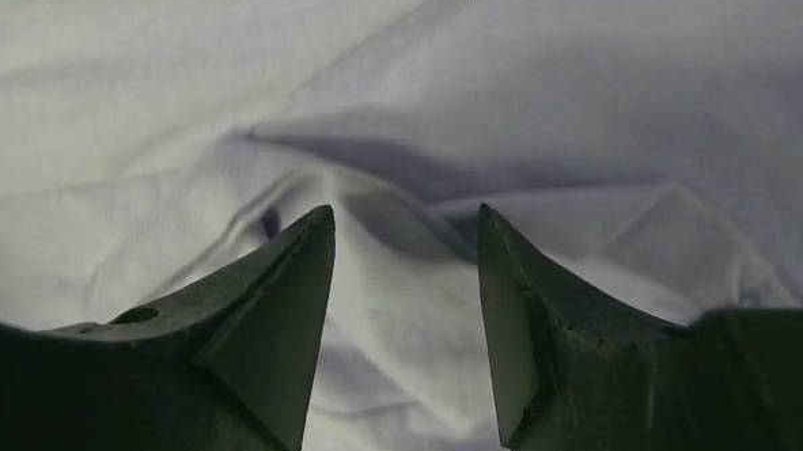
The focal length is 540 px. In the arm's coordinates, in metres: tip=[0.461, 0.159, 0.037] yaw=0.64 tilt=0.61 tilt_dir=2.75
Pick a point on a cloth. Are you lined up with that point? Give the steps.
Cloth: pixel (576, 30)
Where the gripper would land if lowered vertically: (416, 204)
Offset right in the picture ≈ 0.040 m
Offset up in the picture ≈ 0.051 m
Picture right, in the arm's axes = (cos(yaw), sin(yaw)) = (cos(0.64), sin(0.64)) = (0.802, 0.597)
Picture up, in the arm's axes = (-sin(yaw), cos(yaw)) = (-0.597, 0.802)
Move = offset right × picture right + offset up × picture up = 0.040 × (0.802, 0.597) + 0.051 × (-0.597, 0.802) = (0.002, 0.065) m
Goal = tip + move = (0.461, 0.159) + (0.002, 0.065) = (0.463, 0.224) m
Distance to move = √(0.002² + 0.065²) = 0.065 m
Lined up (within 0.02 m)? 0.065 ≥ 0.02, so no
